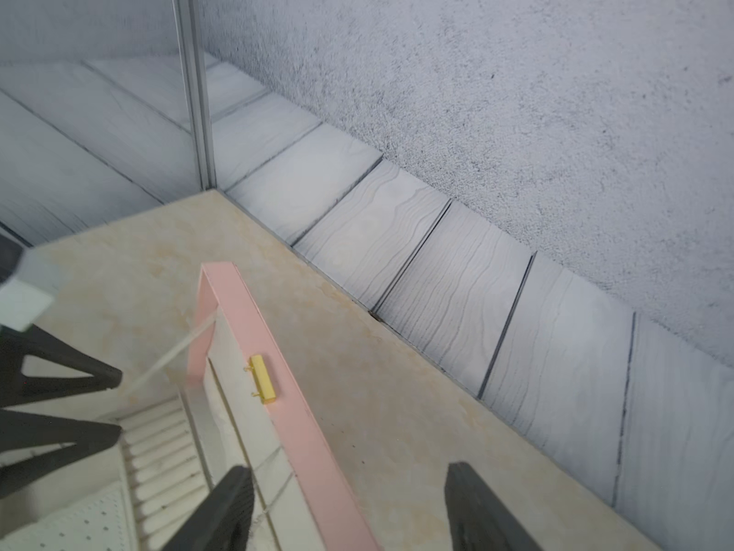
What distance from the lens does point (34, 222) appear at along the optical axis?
50.1 cm

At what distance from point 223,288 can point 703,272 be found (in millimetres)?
618

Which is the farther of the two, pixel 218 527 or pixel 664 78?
pixel 664 78

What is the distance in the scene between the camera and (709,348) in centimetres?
50.9

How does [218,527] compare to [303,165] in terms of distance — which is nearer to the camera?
[218,527]

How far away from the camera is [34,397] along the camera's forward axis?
0.20 meters

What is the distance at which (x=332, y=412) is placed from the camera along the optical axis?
429 mm

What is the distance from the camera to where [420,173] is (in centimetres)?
61.7

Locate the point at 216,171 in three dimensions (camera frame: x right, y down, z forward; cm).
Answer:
(-33.5, -21.3, 67.2)

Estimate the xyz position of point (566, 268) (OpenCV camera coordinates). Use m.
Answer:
(0.339, -0.010, 0.550)

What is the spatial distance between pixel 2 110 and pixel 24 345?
0.50m

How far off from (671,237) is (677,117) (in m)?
0.15

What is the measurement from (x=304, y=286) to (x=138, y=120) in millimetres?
436

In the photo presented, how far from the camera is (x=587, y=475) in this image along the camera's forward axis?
1.454 feet

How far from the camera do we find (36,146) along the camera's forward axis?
48.0cm

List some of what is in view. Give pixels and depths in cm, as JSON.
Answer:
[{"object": "gold clasp", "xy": [263, 379], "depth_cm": 20.0}]

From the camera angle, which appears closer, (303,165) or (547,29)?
(547,29)

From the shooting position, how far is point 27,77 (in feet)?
1.49
